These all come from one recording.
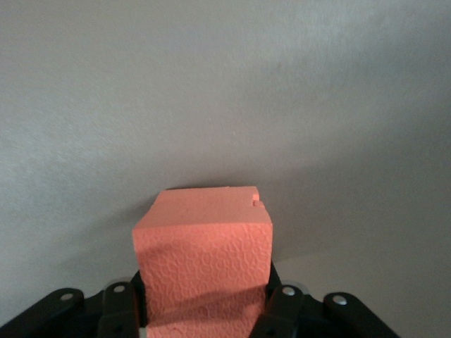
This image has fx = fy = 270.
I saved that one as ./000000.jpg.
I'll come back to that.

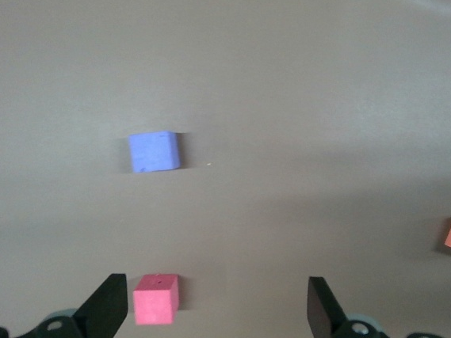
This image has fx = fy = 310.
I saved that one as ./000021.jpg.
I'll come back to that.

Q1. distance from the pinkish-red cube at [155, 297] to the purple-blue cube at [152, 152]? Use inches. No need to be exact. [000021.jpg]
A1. roughly 9 inches

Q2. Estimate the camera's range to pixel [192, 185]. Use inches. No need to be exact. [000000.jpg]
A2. It's roughly 7 inches from the lens.

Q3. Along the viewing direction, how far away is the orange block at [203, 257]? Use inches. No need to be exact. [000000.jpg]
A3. That's 5 inches.

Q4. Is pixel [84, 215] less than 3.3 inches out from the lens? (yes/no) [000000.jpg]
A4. no

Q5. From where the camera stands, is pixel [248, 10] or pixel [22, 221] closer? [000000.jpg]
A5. Pixel [248, 10] is in front.

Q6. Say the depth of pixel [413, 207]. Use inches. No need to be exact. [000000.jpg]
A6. About 7 inches from the camera.

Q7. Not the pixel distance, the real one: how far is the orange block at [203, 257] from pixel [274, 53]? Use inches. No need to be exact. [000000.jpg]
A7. Roughly 5 inches in a straight line.

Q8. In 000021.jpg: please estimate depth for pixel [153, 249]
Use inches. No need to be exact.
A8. I'd say 22 inches.

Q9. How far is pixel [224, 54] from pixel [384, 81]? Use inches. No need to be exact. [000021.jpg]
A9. ~11 inches

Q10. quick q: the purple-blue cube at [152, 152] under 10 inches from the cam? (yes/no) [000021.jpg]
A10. no

